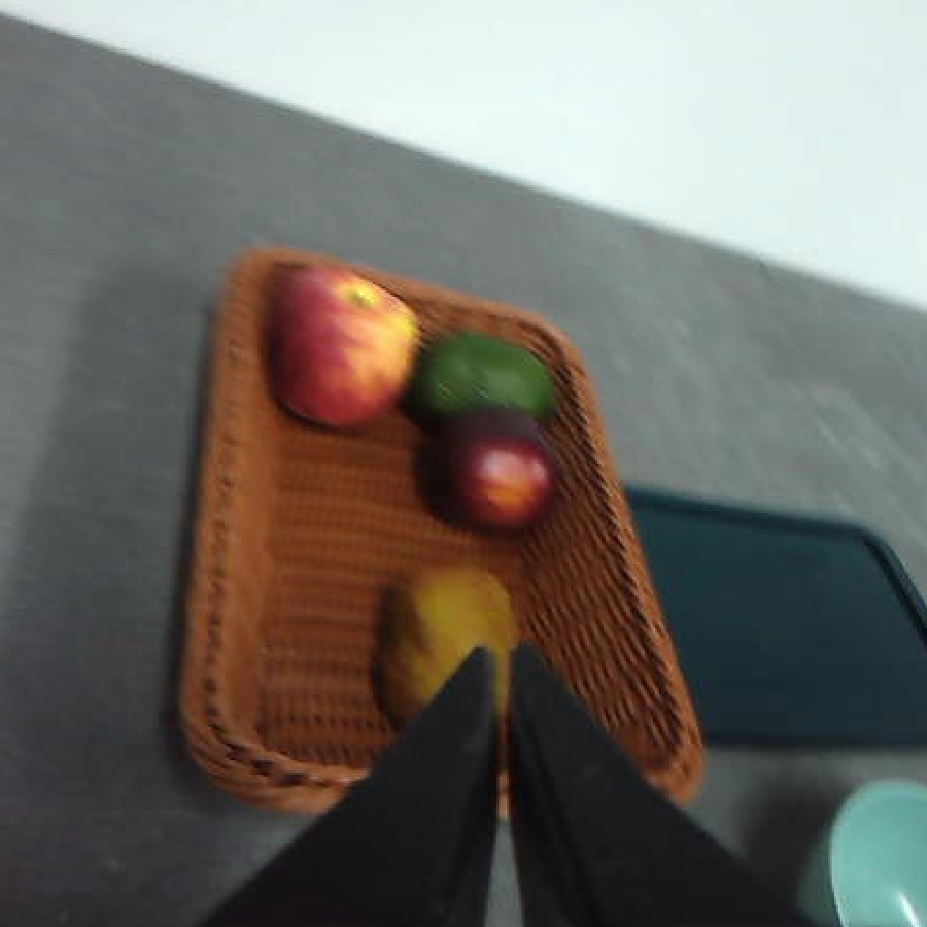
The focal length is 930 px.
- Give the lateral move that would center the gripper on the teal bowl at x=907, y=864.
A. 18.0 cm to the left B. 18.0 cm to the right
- B.
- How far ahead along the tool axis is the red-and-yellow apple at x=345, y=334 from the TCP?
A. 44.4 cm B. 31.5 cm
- B.
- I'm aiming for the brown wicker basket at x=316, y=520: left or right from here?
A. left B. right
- A.
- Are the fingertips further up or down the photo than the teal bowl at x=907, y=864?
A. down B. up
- B.
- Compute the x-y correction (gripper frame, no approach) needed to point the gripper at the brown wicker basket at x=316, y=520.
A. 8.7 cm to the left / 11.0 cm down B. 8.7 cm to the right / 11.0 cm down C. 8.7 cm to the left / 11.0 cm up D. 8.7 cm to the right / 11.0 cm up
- A.
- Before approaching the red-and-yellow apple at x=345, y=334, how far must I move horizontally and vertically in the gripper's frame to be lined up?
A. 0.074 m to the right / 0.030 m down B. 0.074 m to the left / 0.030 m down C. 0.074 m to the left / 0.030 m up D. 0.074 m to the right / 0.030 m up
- B.
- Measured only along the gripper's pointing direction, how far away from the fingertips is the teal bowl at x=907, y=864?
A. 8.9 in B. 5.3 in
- A.
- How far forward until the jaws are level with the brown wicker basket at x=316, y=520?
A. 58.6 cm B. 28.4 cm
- B.
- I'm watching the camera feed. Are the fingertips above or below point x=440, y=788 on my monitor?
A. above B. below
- A.
